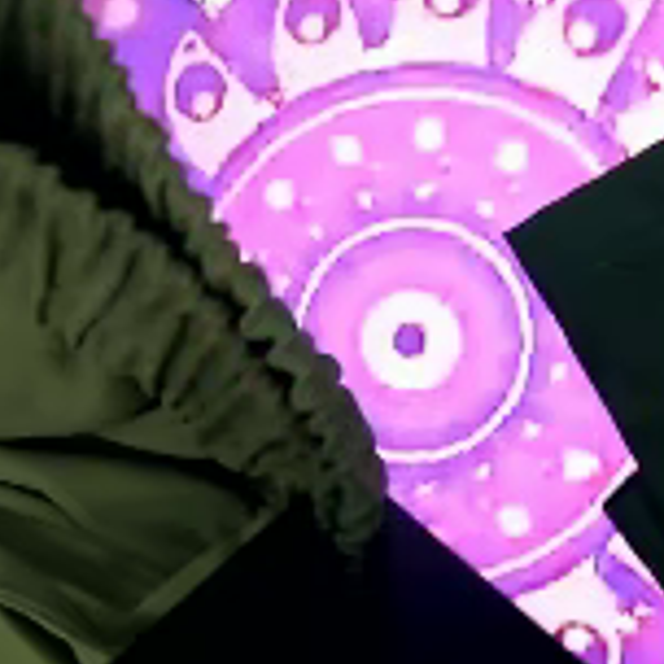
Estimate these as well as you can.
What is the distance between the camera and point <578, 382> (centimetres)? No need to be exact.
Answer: 26 centimeters
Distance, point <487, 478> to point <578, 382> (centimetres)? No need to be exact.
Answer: 4 centimeters
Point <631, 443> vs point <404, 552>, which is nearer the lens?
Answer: point <404, 552>
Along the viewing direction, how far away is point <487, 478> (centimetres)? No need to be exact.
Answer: 27 centimeters
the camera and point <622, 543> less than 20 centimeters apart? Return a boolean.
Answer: false
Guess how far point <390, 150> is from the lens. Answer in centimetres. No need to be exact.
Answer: 27 centimeters
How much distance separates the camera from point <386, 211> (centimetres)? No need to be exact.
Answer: 27 centimeters
